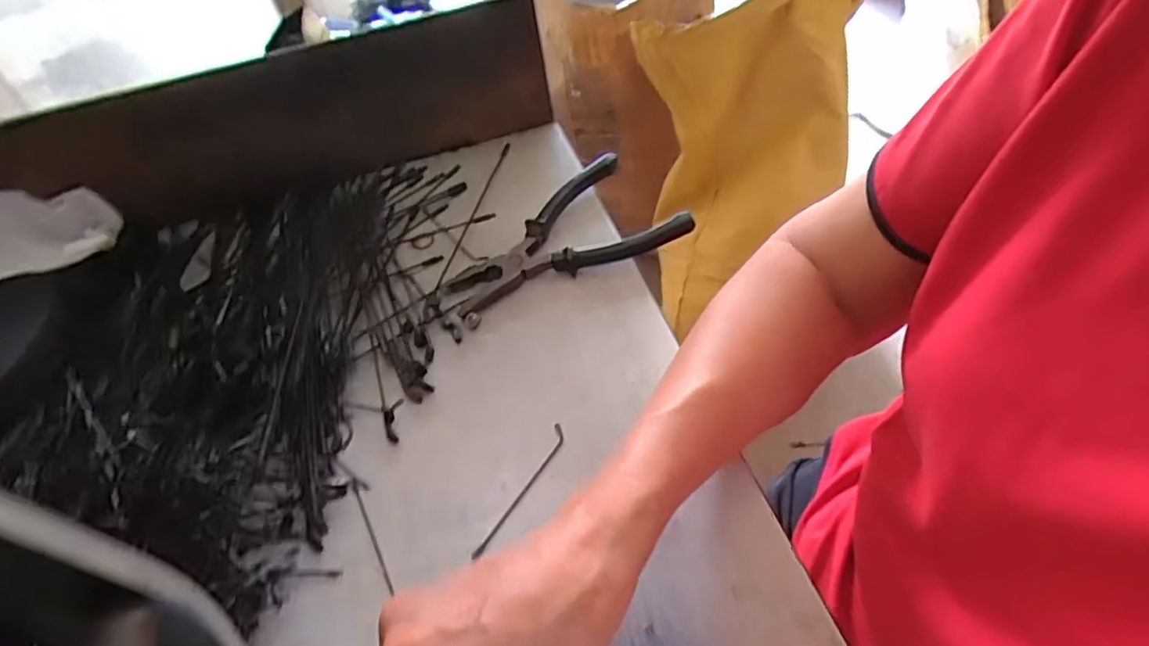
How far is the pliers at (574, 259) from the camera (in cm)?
44.8
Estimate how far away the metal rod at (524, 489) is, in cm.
33.8
